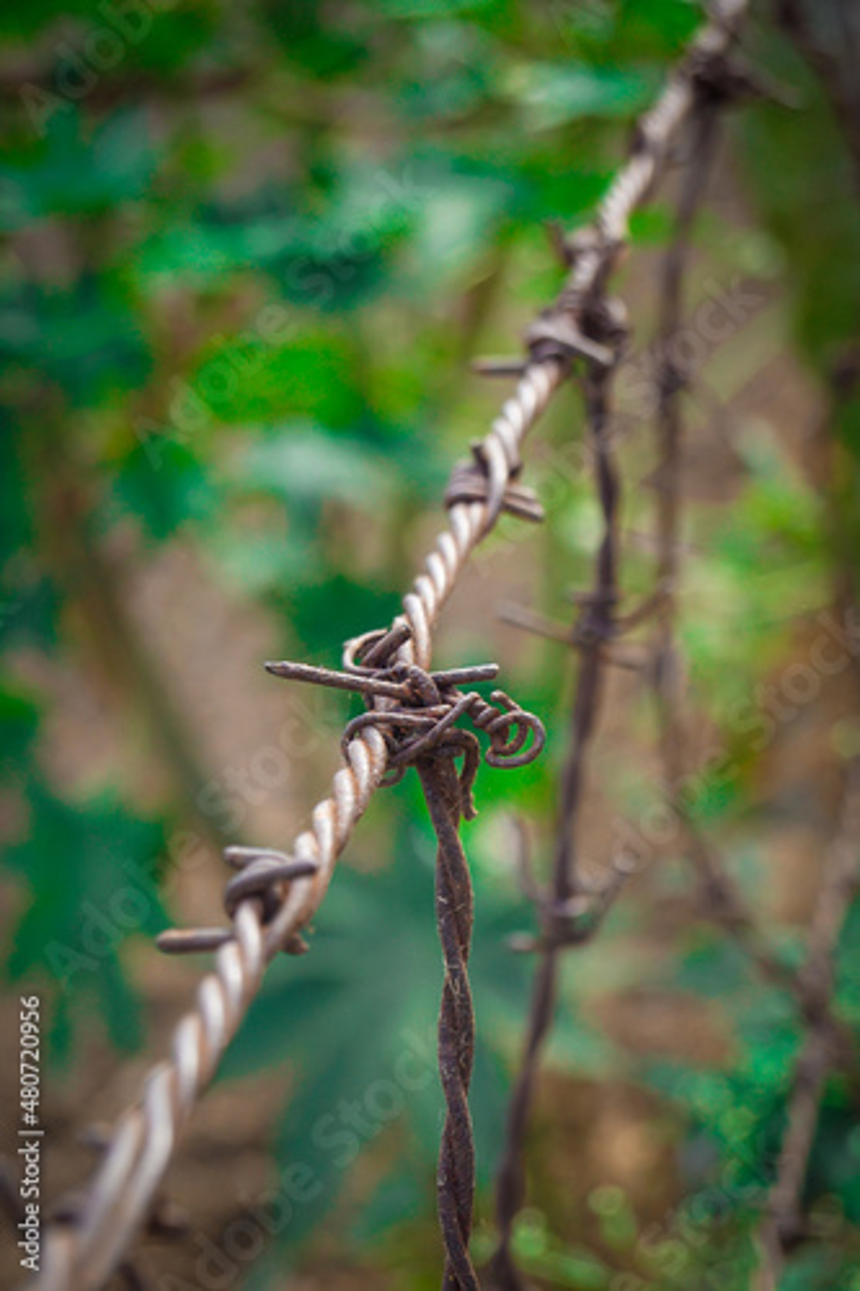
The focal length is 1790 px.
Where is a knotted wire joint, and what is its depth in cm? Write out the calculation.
Location: (246, 886)
Edges: (169, 954), (313, 861)
Span in the image = √((313 - 169)² + (954 - 861)²) = 171 px
Physical span ≈ 2.7 cm
Distance = focal length · physical span / span in the image = 1790 · 2.7 / 171 = 28.3 cm
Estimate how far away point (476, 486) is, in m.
0.39
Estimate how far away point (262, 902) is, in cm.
28.3
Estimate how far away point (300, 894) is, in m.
0.28
